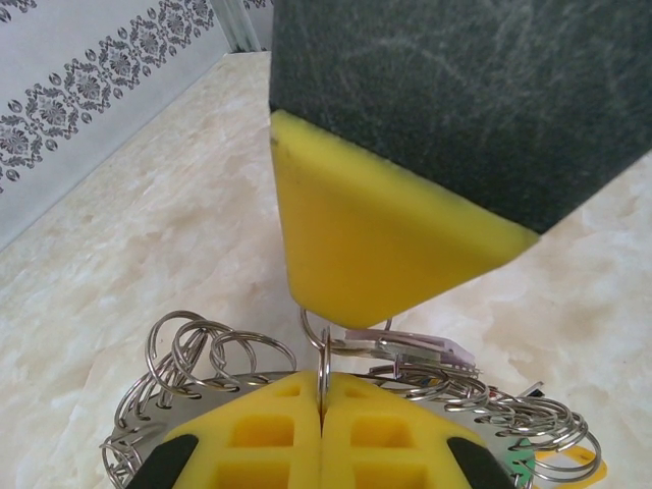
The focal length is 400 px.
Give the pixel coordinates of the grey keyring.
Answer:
(194, 392)

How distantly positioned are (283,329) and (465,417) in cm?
16.6

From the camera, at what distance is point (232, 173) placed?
418 mm

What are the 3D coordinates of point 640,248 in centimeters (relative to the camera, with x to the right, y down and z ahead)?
(19.1, 0.0, 23.5)

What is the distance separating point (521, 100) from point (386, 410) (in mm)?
56

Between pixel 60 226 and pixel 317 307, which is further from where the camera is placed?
pixel 60 226

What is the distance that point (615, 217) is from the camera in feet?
0.83

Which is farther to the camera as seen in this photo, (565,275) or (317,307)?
(565,275)

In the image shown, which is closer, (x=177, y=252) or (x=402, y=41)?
(x=402, y=41)

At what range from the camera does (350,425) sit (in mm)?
70

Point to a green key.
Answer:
[522, 464]

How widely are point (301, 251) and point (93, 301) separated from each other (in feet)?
1.15

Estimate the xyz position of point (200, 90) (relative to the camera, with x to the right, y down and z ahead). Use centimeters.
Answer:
(-17.8, -23.6, 59.7)

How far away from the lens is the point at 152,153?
50.5cm

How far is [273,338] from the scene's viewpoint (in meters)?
0.27

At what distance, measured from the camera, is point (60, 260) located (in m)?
0.41

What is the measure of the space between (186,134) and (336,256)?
19.77 inches

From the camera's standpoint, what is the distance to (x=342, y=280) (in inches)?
2.55

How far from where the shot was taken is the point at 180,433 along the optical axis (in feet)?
0.22

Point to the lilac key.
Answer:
[413,343]
